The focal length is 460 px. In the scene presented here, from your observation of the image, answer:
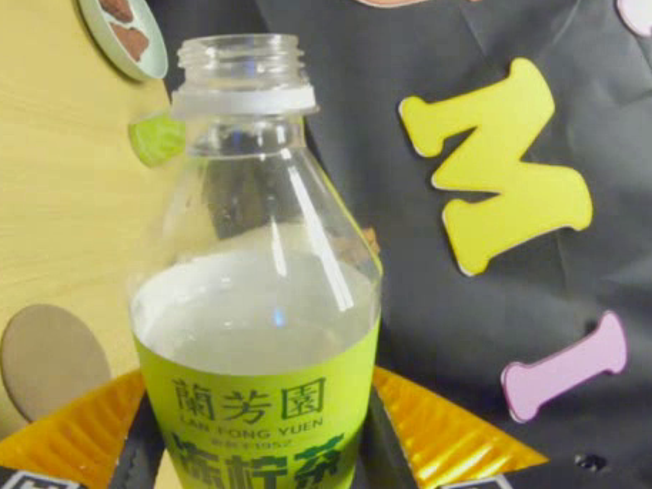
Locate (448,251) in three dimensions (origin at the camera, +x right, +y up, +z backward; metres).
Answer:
(0.207, -0.017, -0.758)

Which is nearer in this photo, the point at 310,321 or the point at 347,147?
the point at 310,321

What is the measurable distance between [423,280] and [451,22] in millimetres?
513

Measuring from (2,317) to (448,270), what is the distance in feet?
2.183

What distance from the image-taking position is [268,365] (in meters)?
0.098

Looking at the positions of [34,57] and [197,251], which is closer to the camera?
[197,251]

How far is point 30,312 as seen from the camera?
273 millimetres

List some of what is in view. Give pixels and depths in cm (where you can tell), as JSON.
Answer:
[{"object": "round brown coaster", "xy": [52, 361], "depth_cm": 27.7}, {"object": "small dish", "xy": [121, 17]}]

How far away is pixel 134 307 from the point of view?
0.345 feet

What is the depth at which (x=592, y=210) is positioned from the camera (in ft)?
2.472

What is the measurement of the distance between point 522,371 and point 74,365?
0.768m

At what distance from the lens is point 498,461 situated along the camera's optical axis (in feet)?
0.313

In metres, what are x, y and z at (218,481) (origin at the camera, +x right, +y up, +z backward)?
(-0.028, -0.082, -0.117)

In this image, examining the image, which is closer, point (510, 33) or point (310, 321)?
point (310, 321)

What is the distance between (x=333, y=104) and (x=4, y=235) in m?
0.565

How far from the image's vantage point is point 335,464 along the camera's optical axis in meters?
0.125

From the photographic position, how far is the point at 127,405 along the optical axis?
120mm

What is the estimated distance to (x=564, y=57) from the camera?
706 mm
